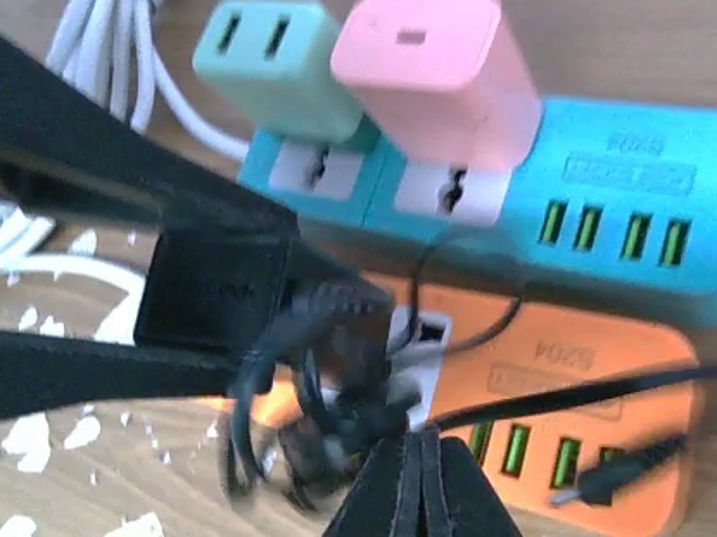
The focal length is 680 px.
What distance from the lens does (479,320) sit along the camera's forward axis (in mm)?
175

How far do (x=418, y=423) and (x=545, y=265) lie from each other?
52 mm

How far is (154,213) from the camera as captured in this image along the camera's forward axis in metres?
0.133

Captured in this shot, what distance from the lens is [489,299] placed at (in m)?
0.174

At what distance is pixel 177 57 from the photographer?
0.322 m

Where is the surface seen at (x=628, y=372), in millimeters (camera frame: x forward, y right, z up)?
(153, 63, -24)

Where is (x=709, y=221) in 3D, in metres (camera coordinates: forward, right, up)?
(0.154, 0.084, 0.011)

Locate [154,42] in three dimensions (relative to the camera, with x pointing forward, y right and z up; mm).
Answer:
(333, -98, 110)

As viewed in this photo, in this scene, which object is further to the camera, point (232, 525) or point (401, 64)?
point (232, 525)

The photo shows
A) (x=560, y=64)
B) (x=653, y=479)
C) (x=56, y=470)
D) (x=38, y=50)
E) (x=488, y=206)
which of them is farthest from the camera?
(x=38, y=50)

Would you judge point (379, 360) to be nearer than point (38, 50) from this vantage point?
Yes

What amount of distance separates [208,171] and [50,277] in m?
0.216

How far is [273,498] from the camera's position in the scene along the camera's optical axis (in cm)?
22.4

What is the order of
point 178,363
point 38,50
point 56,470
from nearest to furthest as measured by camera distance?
point 178,363
point 56,470
point 38,50

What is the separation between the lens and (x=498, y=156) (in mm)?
175

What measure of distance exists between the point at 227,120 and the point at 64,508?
0.165 meters

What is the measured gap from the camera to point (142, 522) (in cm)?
24.7

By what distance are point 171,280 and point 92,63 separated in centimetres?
19.9

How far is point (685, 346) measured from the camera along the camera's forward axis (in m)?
0.148

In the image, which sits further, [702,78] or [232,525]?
[232,525]

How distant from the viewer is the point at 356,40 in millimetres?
167

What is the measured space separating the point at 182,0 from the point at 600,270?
0.853ft

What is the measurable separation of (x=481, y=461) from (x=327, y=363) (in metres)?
0.050
